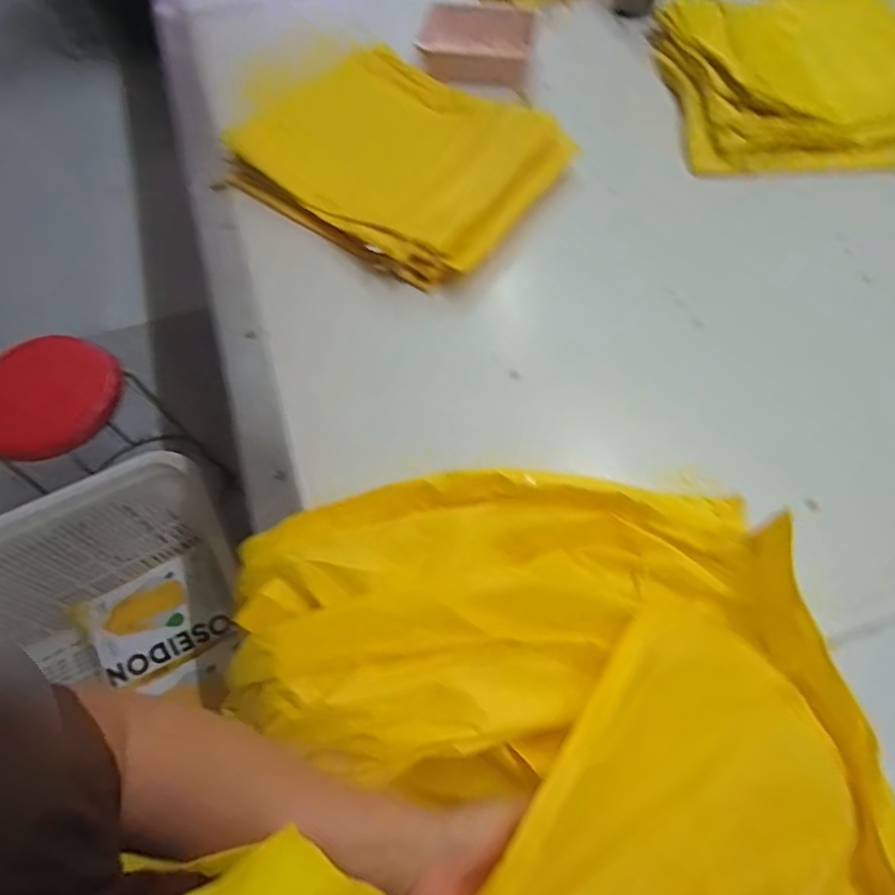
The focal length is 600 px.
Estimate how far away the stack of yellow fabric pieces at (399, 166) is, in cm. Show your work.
Edges: (249, 83), (524, 219)
Actual size ≈ 39.2 cm
Size in pixels = √((524 - 249)² + (219 - 83)²) = 307 px
Distance = focal length × actual size / size in pixels = 600 × 39.2 / 307 = 76.6 cm
